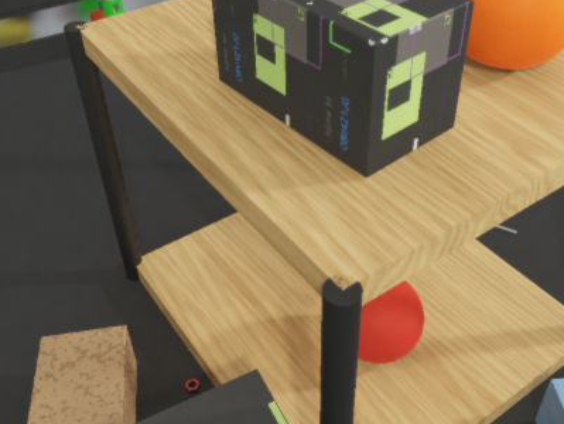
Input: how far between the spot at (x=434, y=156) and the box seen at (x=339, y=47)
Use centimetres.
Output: 8.0
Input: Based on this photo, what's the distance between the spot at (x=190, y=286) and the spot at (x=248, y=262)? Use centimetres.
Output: 5.6
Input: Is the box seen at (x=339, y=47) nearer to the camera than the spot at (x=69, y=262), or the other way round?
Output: box seen at (x=339, y=47)
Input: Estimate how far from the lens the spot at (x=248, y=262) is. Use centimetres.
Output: 59.7
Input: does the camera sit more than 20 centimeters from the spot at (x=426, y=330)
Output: yes
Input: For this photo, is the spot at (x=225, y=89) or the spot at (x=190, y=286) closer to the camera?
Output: spot at (x=225, y=89)
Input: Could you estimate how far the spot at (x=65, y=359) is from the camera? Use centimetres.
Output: 48.7
